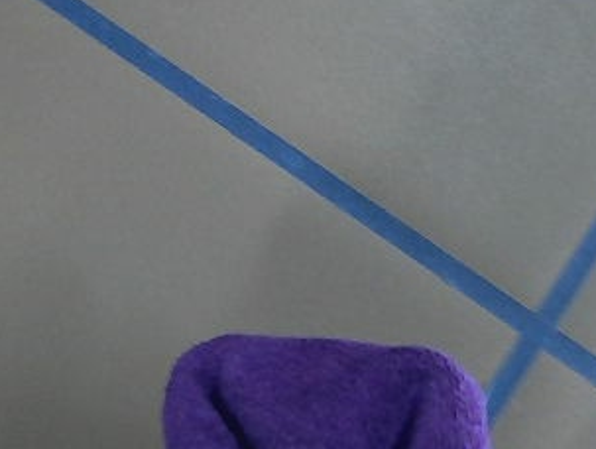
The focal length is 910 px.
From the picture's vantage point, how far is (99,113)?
0.358 m

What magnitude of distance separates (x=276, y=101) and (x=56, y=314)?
0.391 ft

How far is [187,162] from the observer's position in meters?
0.358

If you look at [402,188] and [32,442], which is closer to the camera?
[32,442]

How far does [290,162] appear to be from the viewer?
1.189 ft

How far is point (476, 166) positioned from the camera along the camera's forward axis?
37.1cm

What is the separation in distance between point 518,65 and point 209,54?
128mm

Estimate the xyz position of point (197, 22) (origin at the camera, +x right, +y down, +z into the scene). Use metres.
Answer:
(-0.040, -0.081, 0.369)

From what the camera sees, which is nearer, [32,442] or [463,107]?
[32,442]

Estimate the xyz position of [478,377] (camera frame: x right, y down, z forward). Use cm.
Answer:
(7.1, 6.0, 35.4)

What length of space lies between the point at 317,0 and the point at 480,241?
0.119 m

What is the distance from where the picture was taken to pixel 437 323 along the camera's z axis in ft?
1.170

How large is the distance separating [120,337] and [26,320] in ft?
0.116

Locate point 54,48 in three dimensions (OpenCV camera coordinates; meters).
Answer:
(-0.096, -0.069, 0.361)

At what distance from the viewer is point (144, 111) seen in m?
0.360

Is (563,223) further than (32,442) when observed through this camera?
Yes

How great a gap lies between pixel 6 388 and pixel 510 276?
199 mm

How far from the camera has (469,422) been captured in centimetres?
15.5

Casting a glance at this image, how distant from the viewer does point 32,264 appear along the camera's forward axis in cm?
34.4

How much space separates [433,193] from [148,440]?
0.147m

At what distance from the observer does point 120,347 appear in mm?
342
